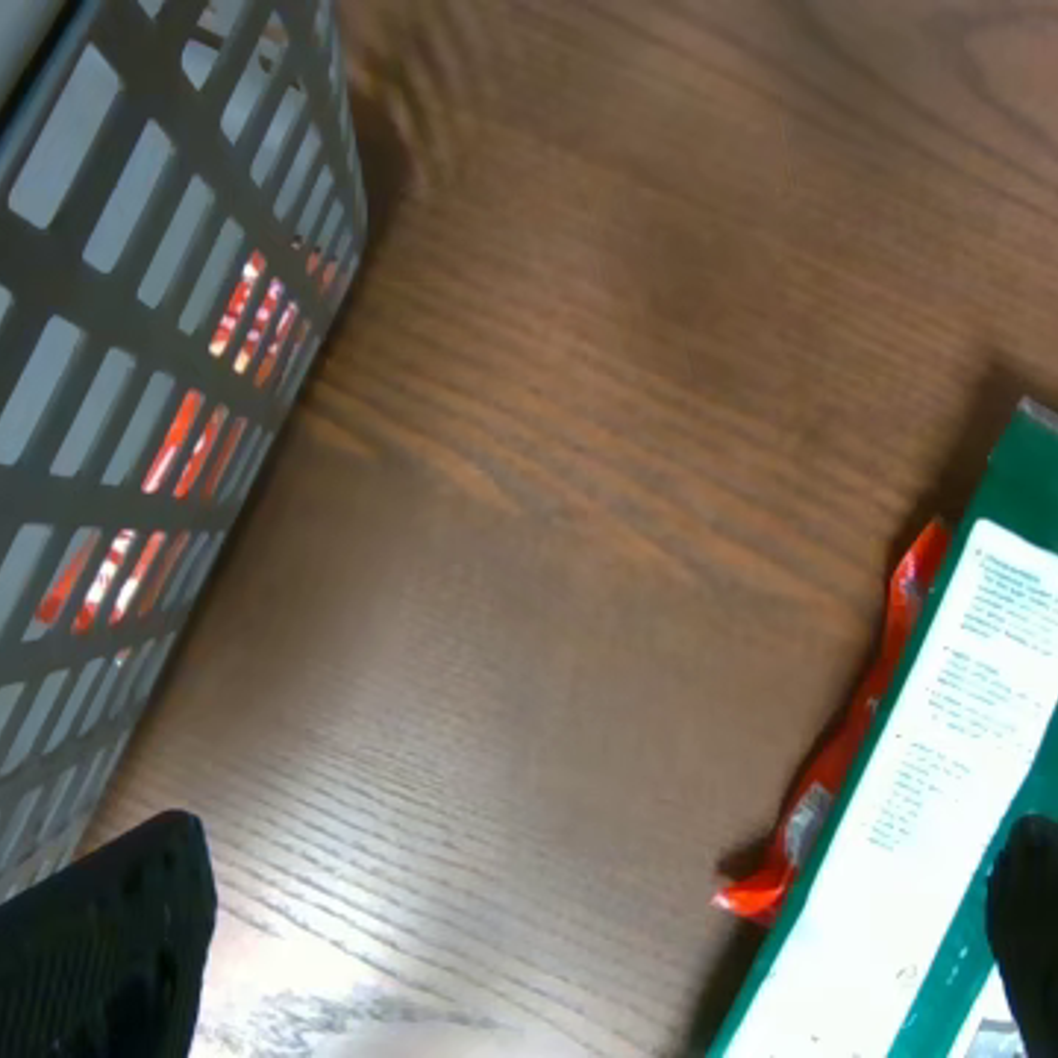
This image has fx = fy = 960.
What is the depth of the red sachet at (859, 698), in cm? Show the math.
Actual size ≈ 16.2 cm
Opposite edges: (740, 915), (949, 537)
Size in the image = √((949 − 740)² + (915 − 537)²) = 432 px
Depth = focal length × actual size ÷ size in the image = 960 × 16.2 ÷ 432 = 36.0 cm
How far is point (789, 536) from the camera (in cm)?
37.5
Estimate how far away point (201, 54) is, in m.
0.166
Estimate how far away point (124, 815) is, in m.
0.357
